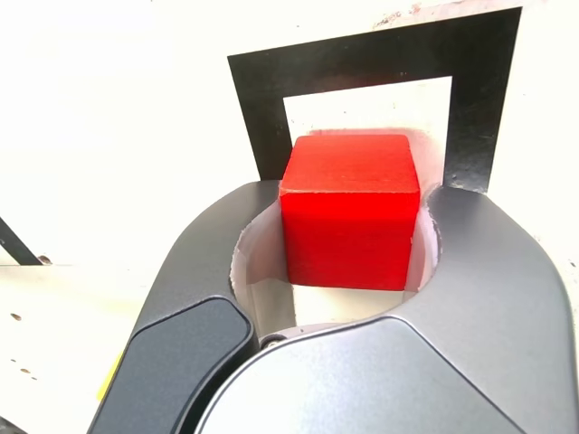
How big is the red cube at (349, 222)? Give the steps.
Real span ≈ 5.5 cm
Opposite edges: (349, 136), (349, 287)
Span in the image = 287 - 136 = 151 px
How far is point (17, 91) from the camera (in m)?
0.156
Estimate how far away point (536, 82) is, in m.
0.120
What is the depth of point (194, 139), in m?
0.157
